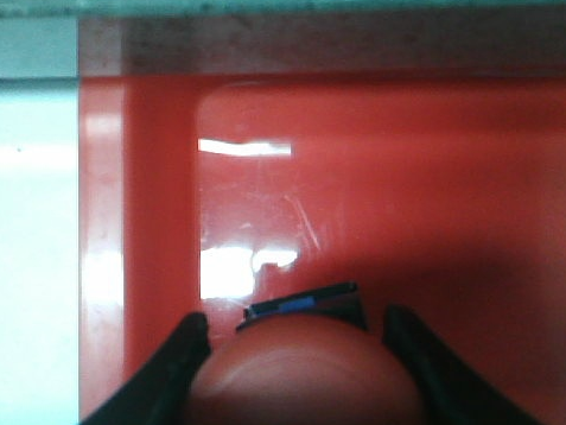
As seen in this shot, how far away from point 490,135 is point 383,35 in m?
0.081

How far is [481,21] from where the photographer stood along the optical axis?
0.321 ft

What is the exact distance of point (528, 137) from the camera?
174mm

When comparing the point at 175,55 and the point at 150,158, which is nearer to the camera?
the point at 175,55

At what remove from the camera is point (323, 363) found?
0.279 feet

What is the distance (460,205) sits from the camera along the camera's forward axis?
0.576 ft

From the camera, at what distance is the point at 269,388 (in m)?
0.085

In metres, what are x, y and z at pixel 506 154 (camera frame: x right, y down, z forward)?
(0.068, -0.017, 0.175)

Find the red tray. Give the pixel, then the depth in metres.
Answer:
(453, 198), 0.176 metres

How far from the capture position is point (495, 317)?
6.87 inches

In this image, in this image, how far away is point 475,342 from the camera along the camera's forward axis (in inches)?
6.88

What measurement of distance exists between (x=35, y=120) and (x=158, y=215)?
0.053m

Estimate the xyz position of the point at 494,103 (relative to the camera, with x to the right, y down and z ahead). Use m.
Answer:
(0.064, -0.033, 0.174)

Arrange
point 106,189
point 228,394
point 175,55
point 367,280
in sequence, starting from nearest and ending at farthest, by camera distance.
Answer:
point 228,394 < point 175,55 < point 106,189 < point 367,280

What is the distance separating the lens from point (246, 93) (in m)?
0.178

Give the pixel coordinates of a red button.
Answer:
(303, 407)

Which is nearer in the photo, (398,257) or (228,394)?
(228,394)

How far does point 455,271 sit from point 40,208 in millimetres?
130

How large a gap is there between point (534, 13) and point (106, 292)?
121 millimetres
